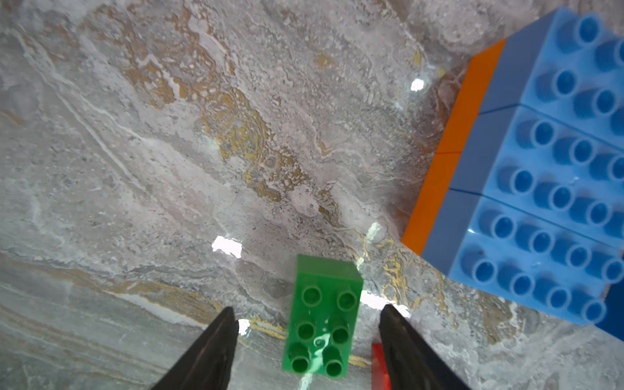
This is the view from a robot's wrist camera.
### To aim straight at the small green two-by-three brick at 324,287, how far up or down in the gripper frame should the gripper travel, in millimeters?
6 mm up

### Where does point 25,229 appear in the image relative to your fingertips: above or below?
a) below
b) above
b)

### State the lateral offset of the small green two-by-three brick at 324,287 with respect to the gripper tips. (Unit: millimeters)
7 mm right

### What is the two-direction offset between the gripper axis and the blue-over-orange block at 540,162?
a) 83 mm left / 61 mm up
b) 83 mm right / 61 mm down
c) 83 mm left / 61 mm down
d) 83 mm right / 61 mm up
d)

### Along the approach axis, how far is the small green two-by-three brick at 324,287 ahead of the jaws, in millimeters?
9 mm

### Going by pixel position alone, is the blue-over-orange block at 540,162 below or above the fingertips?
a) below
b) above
b)

